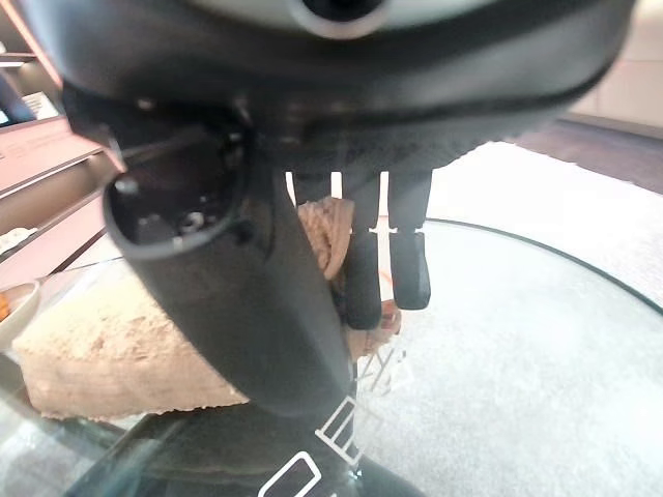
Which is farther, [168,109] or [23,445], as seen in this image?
[23,445]

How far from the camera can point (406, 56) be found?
0.157 feet

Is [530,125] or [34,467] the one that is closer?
[530,125]

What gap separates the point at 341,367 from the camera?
0.323 feet

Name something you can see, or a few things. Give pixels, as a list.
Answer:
- cloth [125, 347]

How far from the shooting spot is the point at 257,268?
0.06 m

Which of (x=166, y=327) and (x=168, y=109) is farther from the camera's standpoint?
(x=166, y=327)

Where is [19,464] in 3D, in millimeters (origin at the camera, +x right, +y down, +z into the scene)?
(-139, 92, 133)

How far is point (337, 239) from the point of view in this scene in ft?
0.32

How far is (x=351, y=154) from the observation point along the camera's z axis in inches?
2.67

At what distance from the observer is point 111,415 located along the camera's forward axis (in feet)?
0.41

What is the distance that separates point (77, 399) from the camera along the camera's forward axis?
0.409 ft

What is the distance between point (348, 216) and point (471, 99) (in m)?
0.05

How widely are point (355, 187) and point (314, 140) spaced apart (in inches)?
1.42

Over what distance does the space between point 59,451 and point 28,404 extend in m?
0.03

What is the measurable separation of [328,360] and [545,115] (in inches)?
3.06

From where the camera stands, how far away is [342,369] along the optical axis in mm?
99

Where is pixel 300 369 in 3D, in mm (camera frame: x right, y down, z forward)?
(-9, 31, 86)
